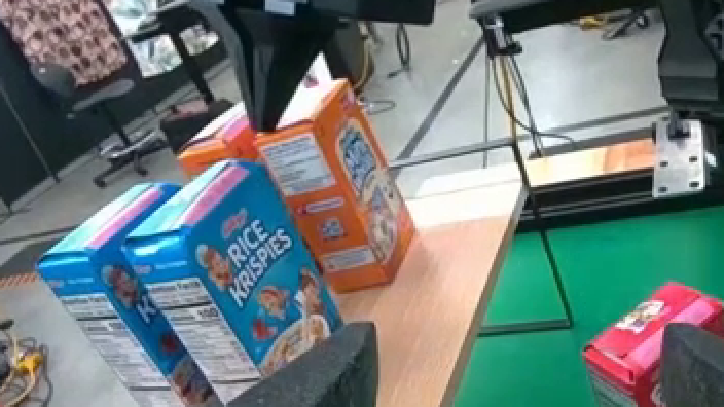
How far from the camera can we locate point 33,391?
273.9 cm

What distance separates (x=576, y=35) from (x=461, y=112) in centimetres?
101.5

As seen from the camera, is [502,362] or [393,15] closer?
[393,15]

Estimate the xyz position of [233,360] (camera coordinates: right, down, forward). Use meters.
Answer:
(-0.062, 0.078, 0.340)

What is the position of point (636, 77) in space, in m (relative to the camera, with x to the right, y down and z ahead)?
(1.333, -0.618, 3.106)

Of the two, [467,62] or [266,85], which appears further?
[467,62]

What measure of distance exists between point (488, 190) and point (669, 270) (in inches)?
7.72

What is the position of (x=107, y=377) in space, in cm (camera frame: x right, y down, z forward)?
(-92.8, 64.8, 259.8)

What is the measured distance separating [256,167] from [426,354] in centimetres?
13.5

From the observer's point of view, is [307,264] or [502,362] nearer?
[307,264]

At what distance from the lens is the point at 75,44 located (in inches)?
207.69

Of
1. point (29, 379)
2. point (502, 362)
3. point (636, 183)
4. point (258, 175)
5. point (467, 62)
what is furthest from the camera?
point (467, 62)

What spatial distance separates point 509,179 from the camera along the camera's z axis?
0.50 metres

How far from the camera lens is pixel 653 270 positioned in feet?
1.85

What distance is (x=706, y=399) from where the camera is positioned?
8.2 centimetres

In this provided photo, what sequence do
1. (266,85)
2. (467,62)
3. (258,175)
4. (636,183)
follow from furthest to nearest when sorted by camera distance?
(467,62), (636,183), (266,85), (258,175)

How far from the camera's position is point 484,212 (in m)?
0.47

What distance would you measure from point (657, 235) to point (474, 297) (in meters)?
0.31

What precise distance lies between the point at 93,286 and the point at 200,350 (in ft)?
0.20

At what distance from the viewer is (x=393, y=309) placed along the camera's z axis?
1.355 feet

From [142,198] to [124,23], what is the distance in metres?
5.49

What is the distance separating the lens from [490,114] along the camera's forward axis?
11.164ft

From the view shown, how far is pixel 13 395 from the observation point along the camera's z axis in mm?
2759
